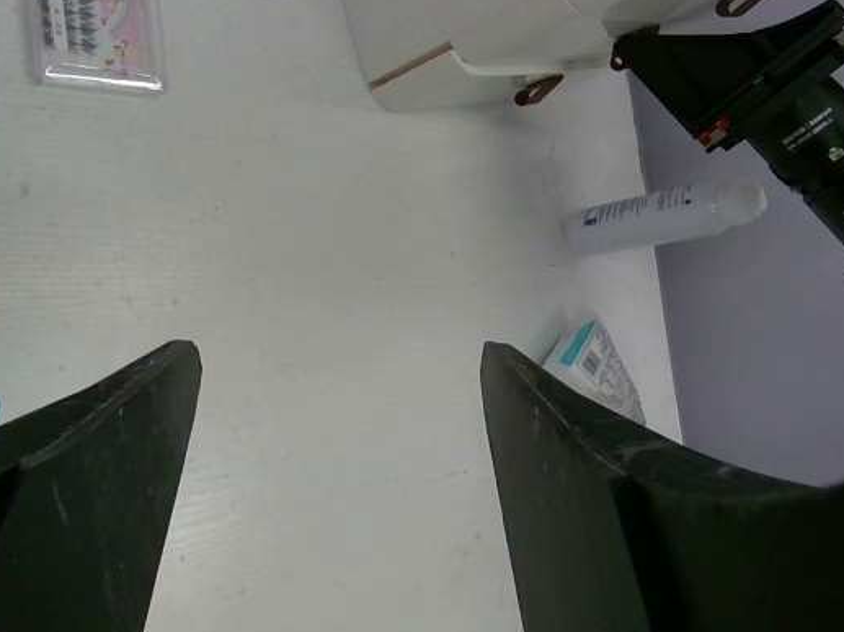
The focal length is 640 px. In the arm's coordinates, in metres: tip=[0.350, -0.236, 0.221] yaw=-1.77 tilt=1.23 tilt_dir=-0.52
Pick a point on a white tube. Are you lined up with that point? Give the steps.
White tube: pixel (710, 208)
Spot straight below the gripper: (67, 390)
Gap right in the picture ≈ 0.407 m
Gap up in the picture ≈ 0.145 m
Picture right, in the arm's axes = (cos(yaw), sin(yaw)) = (cos(-1.77), sin(-1.77)) = (-0.198, -0.980)
Picture up, in the arm's axes = (-sin(yaw), cos(yaw)) = (0.980, -0.198)
Move = gap right · picture right + gap up · picture up = 0.407 · (-0.198, -0.980) + 0.145 · (0.980, -0.198) = (0.062, -0.428) m
Target = tip + move = (0.350, -0.236) + (0.062, -0.428) = (0.412, -0.664) m
Distance to move = √(0.062² + (-0.428)²) = 0.432 m
Lined up (within 0.02 m)? 0.432 ≥ 0.02, so no
